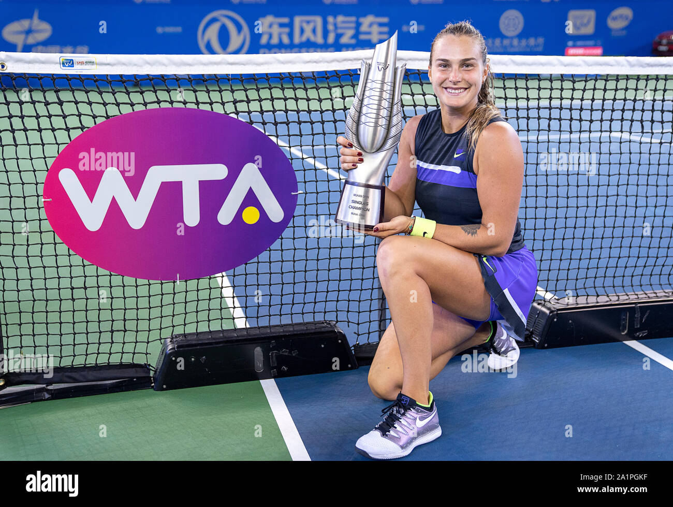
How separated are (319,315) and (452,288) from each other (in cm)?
150

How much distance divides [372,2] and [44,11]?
255 inches

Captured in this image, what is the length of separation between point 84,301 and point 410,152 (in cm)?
242

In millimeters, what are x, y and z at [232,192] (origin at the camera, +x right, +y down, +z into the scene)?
(-515, -300, 3305)

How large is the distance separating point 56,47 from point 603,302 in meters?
11.5

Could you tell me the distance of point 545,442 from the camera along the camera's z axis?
2.87 meters

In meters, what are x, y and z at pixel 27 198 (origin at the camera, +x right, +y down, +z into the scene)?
(-2.89, -0.51, 6.23)

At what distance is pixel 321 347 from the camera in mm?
3508

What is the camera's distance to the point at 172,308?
14.1 feet

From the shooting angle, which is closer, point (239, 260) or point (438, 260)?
point (438, 260)

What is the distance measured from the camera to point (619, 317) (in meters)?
3.86

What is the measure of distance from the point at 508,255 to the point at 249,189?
1293 mm

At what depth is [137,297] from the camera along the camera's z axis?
11.4 feet

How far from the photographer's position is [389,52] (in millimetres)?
2668

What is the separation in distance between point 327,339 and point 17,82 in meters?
11.1

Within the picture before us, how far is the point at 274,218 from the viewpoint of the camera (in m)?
3.45

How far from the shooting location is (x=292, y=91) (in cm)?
1299

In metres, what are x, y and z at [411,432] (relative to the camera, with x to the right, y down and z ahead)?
(0.31, 0.74, 2.78)

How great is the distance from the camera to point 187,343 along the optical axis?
331 centimetres
